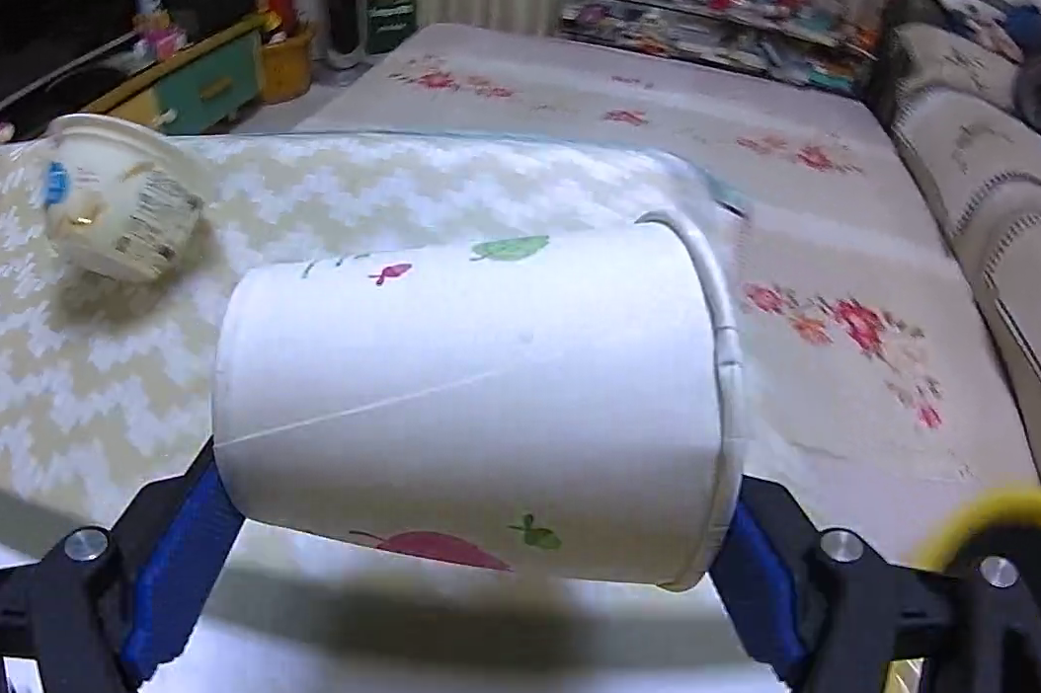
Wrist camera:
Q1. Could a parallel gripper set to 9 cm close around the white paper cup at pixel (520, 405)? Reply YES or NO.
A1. YES

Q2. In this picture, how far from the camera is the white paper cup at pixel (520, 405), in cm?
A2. 8.7

